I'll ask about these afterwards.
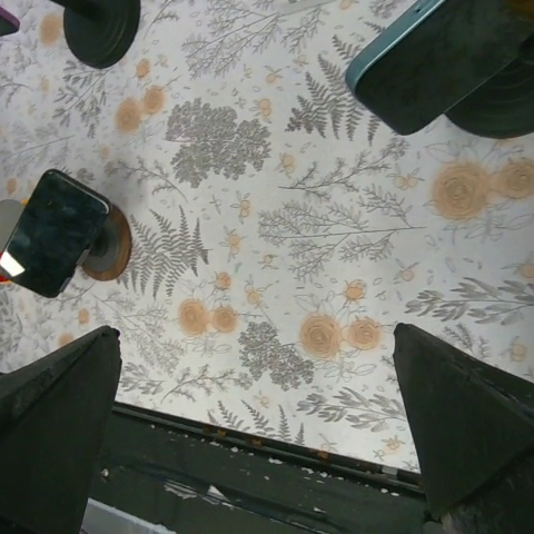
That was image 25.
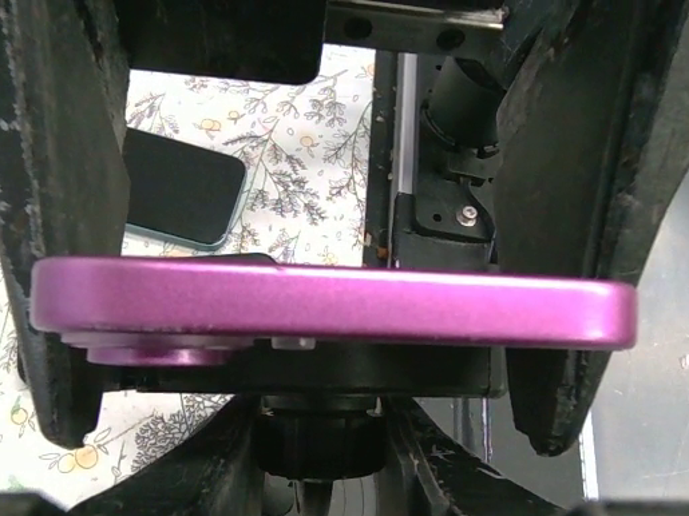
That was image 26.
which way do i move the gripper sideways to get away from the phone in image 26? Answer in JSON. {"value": "right"}
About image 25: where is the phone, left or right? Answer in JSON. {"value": "left"}
